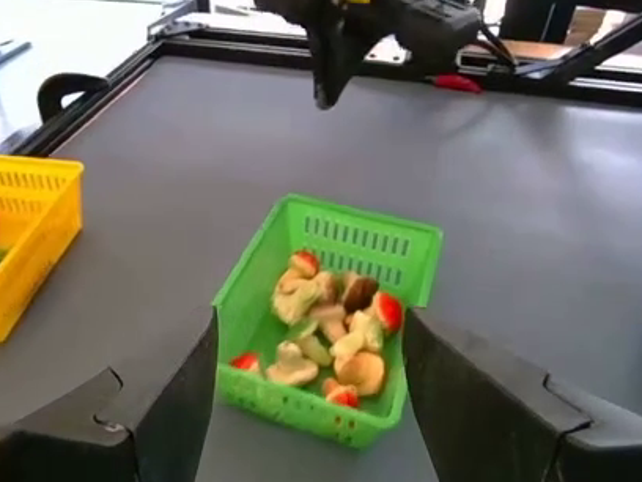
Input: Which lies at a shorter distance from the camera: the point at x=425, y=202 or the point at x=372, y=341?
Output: That's the point at x=372, y=341.
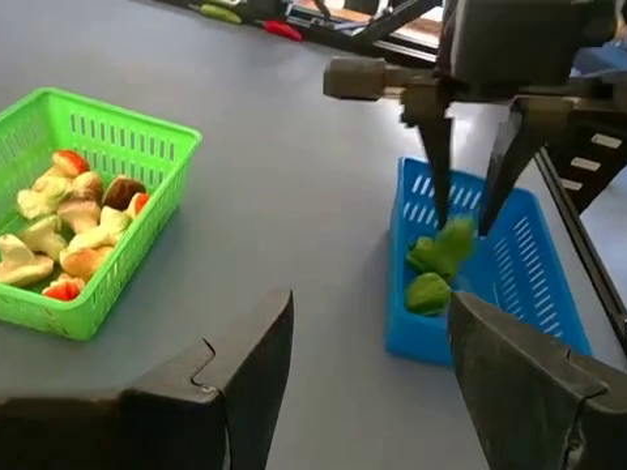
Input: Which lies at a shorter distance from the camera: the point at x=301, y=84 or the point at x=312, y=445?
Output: That's the point at x=312, y=445.
